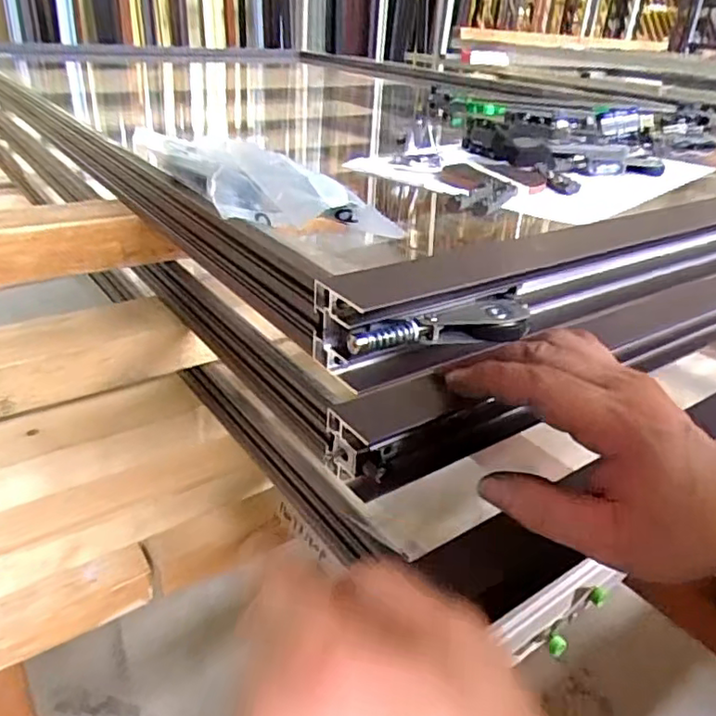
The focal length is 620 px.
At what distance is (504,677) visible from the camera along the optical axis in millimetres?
175

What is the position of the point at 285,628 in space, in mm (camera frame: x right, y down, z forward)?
(-20, 75, 171)

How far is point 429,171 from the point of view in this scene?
51.3cm

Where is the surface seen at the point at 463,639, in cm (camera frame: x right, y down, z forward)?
(3.1, 8.4, 18.4)

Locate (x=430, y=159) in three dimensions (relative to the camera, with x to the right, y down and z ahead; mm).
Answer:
(62, -167, 521)

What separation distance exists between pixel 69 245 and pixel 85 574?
0.919ft

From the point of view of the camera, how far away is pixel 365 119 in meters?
1.596

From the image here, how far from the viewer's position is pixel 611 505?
27.4cm

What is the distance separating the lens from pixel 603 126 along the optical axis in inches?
25.86

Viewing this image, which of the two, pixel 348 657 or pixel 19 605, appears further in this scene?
pixel 19 605

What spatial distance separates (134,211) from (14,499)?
0.223 metres

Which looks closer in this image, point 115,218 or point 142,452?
point 115,218

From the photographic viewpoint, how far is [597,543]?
27.7cm

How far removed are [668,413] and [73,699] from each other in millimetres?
661

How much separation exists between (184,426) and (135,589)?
6.39 inches

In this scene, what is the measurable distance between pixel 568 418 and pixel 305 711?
17.0 cm

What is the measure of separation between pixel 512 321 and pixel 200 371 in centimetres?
29.7

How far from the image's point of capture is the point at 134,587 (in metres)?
0.537

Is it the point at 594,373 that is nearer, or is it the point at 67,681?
the point at 594,373

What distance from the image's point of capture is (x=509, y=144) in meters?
0.516

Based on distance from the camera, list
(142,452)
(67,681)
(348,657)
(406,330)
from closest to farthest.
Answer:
(348,657)
(406,330)
(142,452)
(67,681)

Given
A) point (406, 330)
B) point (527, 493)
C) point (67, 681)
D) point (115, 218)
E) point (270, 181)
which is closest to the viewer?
point (406, 330)

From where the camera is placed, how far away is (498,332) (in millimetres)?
260
